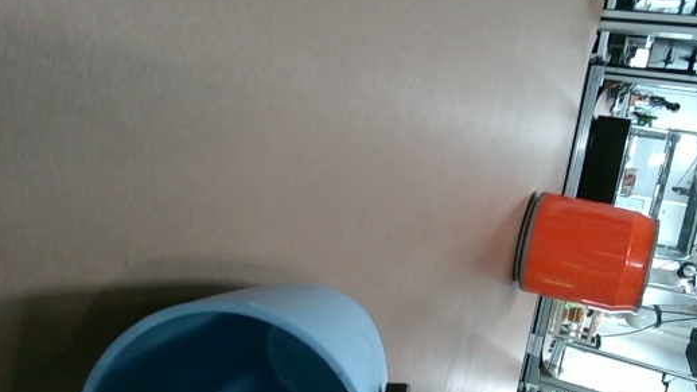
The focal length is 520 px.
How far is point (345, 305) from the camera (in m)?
0.198
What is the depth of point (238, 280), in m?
0.208
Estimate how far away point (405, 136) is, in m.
0.334
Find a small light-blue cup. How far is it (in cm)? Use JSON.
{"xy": [250, 371], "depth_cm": 21.7}
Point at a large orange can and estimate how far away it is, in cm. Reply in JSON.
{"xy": [583, 252], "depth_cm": 82.2}
